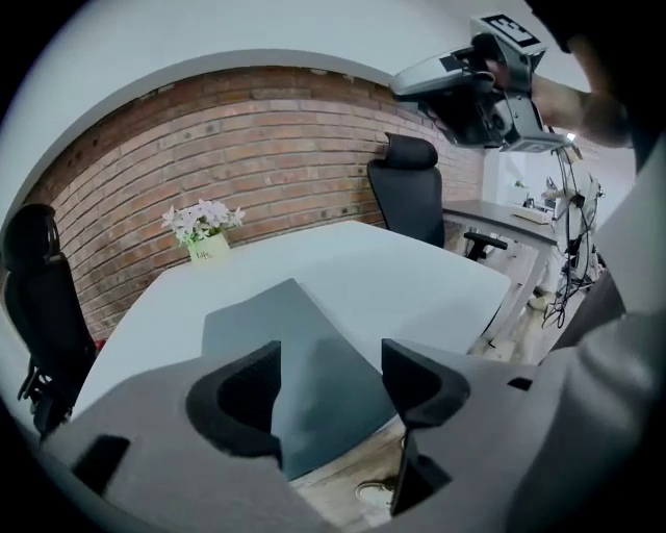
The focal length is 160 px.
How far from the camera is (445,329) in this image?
0.528 feet

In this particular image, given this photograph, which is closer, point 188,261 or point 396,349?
point 396,349

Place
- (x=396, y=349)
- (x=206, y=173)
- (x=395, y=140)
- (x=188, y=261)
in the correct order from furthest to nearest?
(x=395, y=140) > (x=188, y=261) > (x=206, y=173) > (x=396, y=349)

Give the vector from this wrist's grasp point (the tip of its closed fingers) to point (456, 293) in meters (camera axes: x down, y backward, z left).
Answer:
(-0.010, -0.102, -0.188)

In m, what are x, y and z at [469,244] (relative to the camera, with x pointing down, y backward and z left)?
(-0.279, -1.605, -1.717)

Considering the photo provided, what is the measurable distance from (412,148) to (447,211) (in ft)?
1.486

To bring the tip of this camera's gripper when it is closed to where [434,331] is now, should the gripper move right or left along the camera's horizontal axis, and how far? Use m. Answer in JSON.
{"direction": "right", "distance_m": 0.113}

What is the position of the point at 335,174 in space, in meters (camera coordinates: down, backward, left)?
(-0.410, -0.641, -0.009)

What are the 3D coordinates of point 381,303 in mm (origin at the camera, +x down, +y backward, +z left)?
(54, -217, -69)

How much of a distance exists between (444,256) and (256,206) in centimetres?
63.9

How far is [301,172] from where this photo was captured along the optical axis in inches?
22.72

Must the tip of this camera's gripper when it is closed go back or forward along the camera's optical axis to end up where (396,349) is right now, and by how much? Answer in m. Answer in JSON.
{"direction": "back", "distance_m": 0.039}

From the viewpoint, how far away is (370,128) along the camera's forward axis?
61.5 centimetres

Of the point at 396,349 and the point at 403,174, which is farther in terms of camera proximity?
the point at 403,174

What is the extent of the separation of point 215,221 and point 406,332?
0.517 metres

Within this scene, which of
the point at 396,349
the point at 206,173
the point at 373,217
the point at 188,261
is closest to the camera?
the point at 396,349

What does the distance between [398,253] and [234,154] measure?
0.641 metres

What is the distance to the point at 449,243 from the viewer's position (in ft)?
4.356

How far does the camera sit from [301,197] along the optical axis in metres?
0.619

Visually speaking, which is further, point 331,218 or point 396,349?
point 331,218

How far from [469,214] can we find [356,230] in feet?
2.398

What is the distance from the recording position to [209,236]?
1.305ft

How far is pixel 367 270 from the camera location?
30.3cm

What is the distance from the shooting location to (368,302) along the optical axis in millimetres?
223

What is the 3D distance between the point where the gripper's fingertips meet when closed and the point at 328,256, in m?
0.276

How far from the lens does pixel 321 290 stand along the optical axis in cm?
25.8

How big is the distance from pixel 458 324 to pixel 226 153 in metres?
0.775
